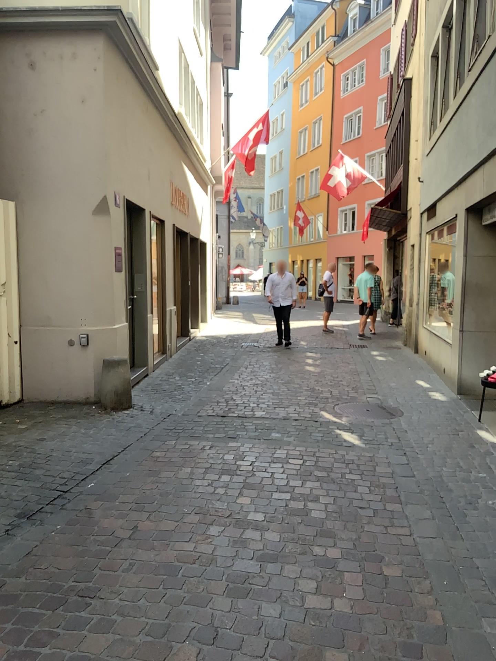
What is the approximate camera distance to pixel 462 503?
11.5ft

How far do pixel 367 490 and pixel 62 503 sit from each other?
196 cm

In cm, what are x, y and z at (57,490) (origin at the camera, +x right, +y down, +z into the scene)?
(-126, 106, 363)

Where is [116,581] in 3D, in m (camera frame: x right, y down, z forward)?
(-0.61, 1.15, 2.54)

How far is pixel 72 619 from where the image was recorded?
2.26m

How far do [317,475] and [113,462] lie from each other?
5.00 ft

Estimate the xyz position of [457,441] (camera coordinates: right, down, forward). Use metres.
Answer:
(1.79, 0.97, 4.78)

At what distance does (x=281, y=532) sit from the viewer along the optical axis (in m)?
3.05

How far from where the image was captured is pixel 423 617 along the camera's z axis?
233cm

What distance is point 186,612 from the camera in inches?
90.7

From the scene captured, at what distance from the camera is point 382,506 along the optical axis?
3441mm

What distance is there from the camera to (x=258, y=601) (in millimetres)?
2387

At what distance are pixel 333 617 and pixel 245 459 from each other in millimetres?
2008

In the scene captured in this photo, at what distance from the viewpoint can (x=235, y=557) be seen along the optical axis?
2.75 meters

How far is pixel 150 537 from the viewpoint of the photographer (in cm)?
297
